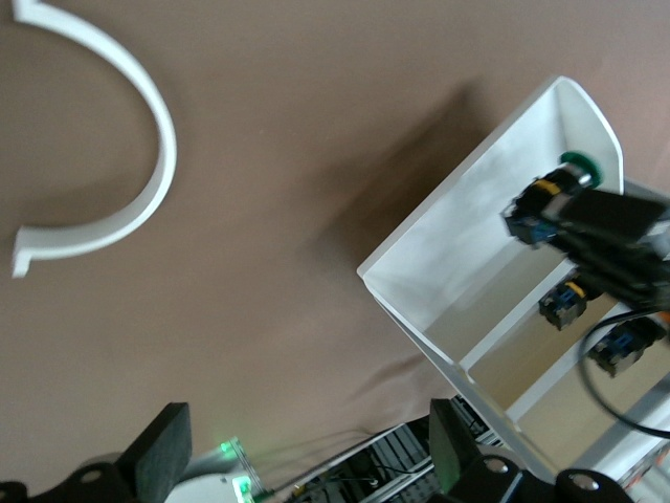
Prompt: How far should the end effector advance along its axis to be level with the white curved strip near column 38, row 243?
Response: Around 0.129 m.

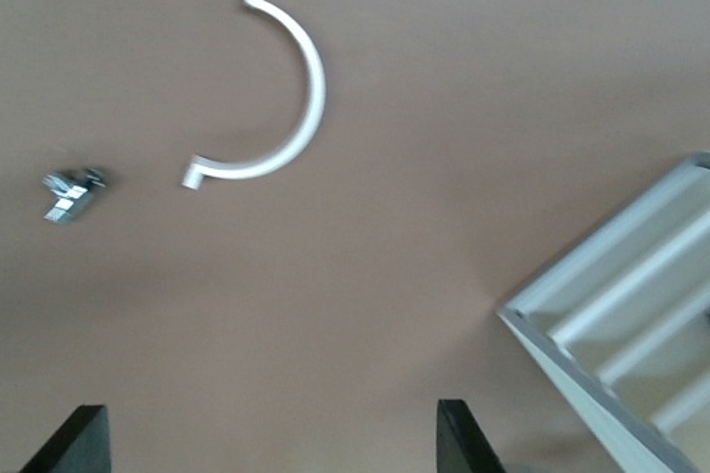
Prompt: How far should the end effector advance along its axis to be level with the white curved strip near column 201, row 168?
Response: Around 0.346 m.

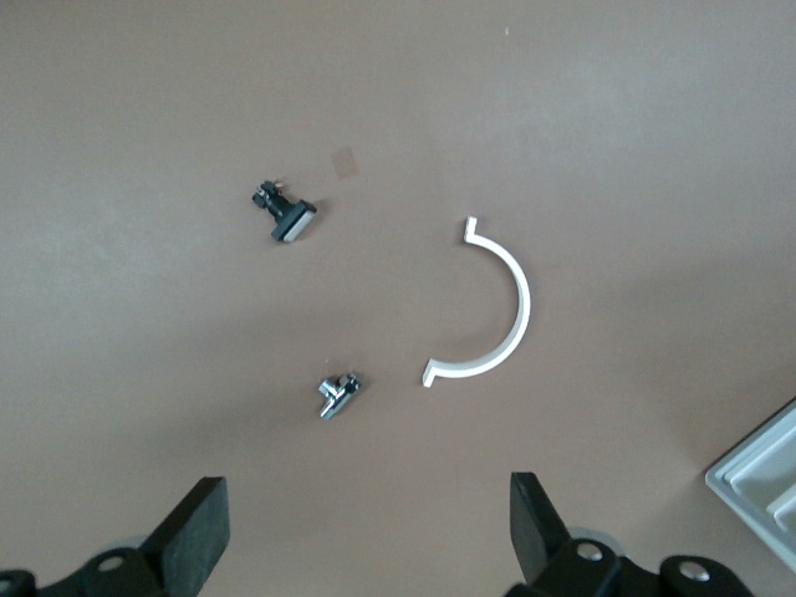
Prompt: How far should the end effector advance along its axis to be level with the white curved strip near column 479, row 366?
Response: Around 0.378 m.

